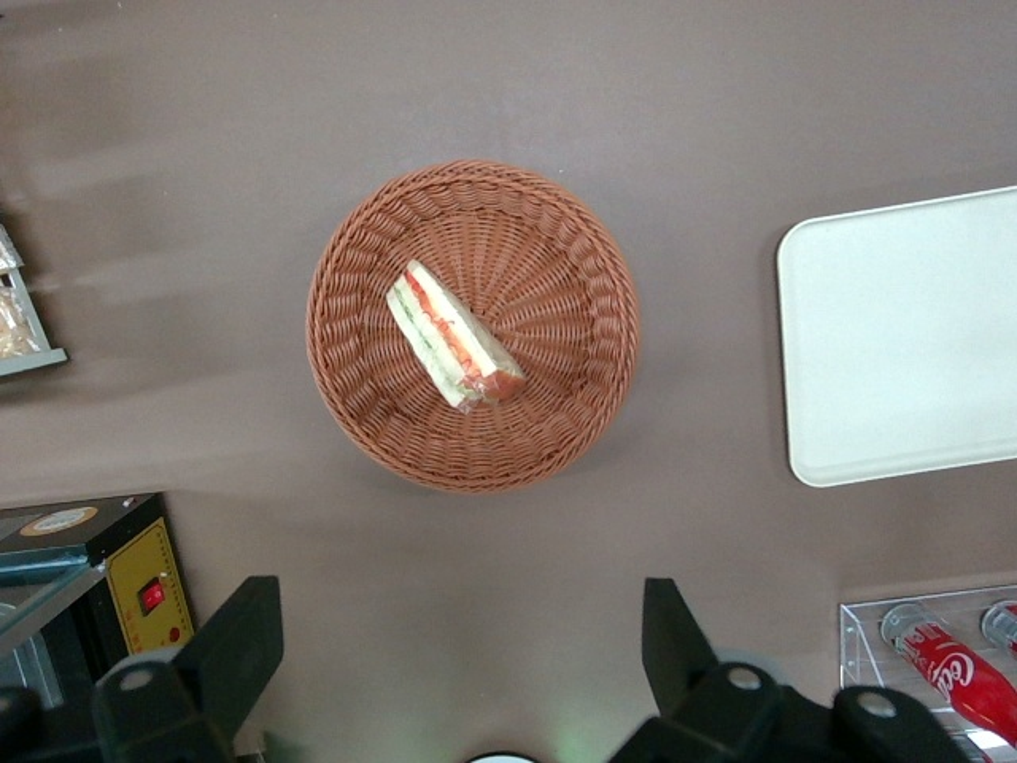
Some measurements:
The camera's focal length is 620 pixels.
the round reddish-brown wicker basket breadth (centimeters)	28.9
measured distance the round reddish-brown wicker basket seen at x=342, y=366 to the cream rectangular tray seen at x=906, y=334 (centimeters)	54.0
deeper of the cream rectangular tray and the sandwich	cream rectangular tray
